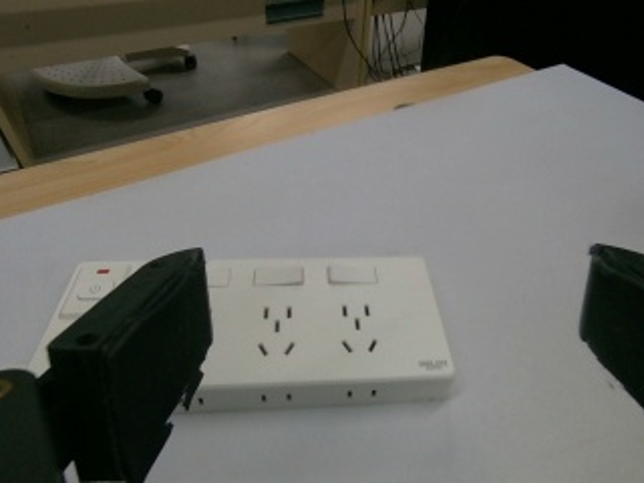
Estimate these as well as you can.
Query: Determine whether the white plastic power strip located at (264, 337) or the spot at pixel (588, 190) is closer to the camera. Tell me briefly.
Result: Closer: the white plastic power strip located at (264, 337)
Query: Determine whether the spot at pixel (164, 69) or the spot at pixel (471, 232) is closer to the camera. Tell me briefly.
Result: Closer: the spot at pixel (471, 232)
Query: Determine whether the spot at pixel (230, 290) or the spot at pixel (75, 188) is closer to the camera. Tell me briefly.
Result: Closer: the spot at pixel (230, 290)
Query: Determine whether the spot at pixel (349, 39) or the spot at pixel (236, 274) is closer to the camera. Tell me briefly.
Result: Closer: the spot at pixel (236, 274)
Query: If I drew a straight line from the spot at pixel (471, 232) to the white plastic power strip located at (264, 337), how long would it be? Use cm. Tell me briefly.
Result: Around 18.7 centimetres.
